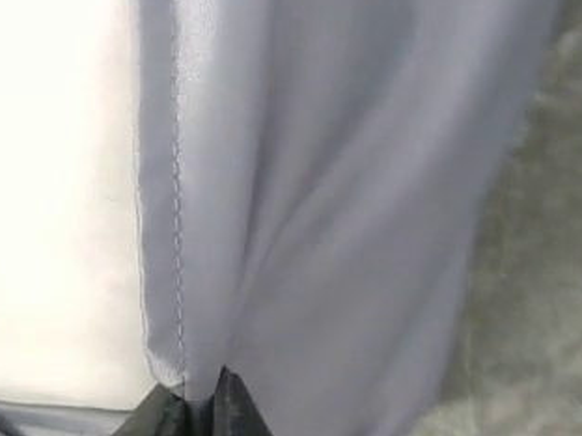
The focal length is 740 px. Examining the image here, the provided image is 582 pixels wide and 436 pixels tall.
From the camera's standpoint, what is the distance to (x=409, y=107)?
16.3cm

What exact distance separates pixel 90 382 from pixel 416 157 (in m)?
0.090

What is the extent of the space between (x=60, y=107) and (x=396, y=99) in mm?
70

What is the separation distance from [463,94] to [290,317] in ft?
0.203

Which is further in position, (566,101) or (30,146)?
(566,101)

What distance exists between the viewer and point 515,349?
0.222 m

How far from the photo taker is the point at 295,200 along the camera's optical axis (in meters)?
0.153

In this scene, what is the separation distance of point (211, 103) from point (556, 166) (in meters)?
0.131

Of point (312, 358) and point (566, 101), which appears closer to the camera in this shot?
point (312, 358)

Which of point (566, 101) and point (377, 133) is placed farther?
point (566, 101)

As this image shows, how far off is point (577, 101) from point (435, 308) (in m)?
0.077

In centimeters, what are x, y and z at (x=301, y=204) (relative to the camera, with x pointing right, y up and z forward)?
(0.2, 0.3, 15.5)

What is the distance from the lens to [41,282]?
15.7 cm

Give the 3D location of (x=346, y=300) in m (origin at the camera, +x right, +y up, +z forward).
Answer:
(0.012, -0.019, 0.170)

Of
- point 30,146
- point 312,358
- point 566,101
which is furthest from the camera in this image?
point 566,101

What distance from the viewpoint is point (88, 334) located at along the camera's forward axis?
0.160m

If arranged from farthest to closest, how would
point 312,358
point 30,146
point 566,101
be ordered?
point 566,101
point 312,358
point 30,146

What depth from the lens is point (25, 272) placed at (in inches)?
6.19

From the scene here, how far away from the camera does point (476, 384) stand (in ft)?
0.741

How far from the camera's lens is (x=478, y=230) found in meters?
0.231

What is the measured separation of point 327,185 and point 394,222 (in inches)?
0.80

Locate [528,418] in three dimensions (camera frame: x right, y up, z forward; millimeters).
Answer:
(70, -60, 218)

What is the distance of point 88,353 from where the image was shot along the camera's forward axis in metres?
0.161
